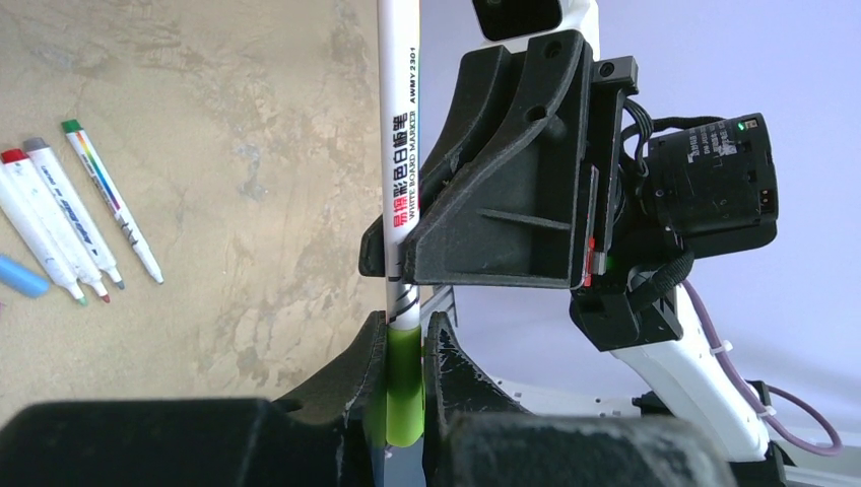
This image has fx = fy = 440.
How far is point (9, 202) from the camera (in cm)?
26.1
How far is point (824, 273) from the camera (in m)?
0.604
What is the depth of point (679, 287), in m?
0.311
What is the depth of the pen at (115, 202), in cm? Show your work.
Actual span ≈ 12.9 cm
Edge pixels: (68, 120), (162, 282)
Span in pixels = √((162 − 68)² + (282 − 120)²) = 187 px
Depth = focal length × actual span / span in pixels = 440 × 12.9 / 187 = 30.4 cm
